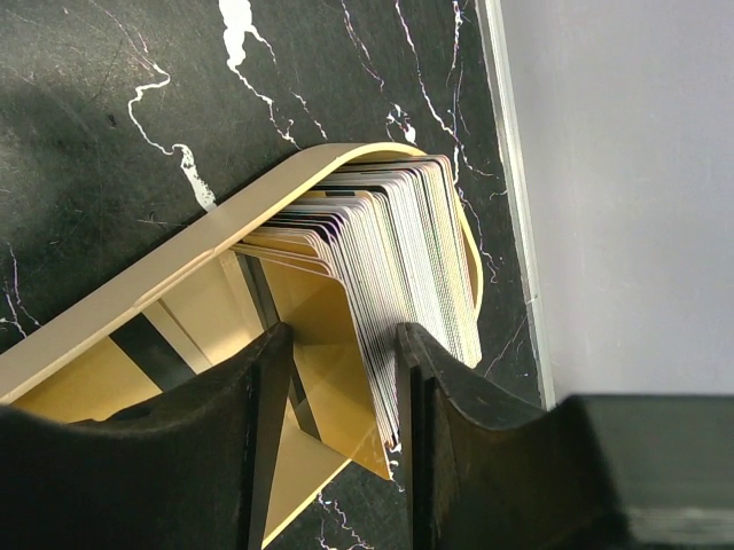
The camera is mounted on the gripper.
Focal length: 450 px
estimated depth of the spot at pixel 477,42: 208mm
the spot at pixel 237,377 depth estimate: 93mm
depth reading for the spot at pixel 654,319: 272mm
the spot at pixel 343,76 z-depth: 176mm
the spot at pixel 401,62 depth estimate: 188mm
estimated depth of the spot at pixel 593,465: 33mm
